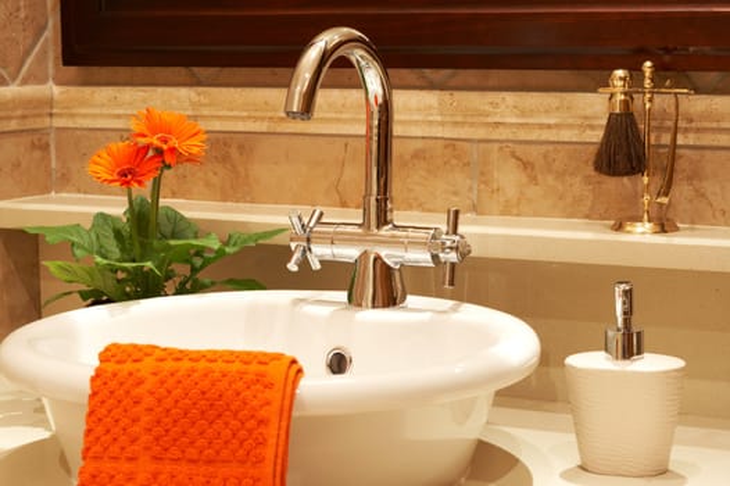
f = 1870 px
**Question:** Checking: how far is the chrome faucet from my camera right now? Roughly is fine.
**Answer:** Roughly 6 feet.

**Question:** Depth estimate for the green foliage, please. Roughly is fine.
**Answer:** Roughly 6 feet.

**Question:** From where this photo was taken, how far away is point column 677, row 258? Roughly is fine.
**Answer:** Roughly 6 feet.

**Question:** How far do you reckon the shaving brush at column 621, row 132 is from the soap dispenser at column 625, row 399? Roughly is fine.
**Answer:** Roughly 1 foot.

